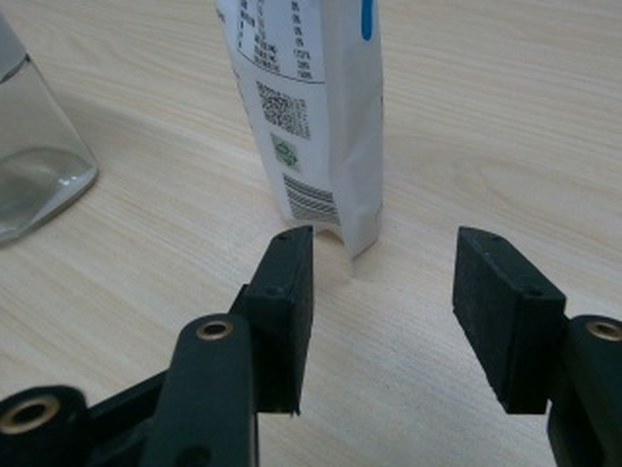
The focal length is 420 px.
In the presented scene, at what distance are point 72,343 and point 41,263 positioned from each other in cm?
5.1

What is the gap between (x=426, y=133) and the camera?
238mm

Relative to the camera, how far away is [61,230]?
21.7 centimetres

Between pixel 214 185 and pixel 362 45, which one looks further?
pixel 214 185

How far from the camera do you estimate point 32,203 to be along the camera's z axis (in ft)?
0.698

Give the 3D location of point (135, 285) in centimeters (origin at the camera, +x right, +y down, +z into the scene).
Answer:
(-7.5, 2.2, 19.0)

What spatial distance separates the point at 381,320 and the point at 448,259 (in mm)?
42

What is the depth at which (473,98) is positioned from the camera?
0.839ft

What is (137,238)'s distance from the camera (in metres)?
0.208

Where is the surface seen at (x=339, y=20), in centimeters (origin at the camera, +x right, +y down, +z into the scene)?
(0.7, -5.4, 10.6)

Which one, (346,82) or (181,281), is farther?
(181,281)

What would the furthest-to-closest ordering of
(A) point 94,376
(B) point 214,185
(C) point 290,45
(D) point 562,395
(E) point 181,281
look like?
1. (B) point 214,185
2. (E) point 181,281
3. (A) point 94,376
4. (C) point 290,45
5. (D) point 562,395

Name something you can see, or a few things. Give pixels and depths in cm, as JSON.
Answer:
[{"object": "pouch", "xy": [321, 117], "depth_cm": 12.5}]

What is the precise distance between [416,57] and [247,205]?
0.174 m

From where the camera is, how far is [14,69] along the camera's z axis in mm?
187

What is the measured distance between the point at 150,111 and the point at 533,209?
235 mm

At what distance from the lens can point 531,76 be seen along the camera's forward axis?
0.266 metres

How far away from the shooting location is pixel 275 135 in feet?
0.482
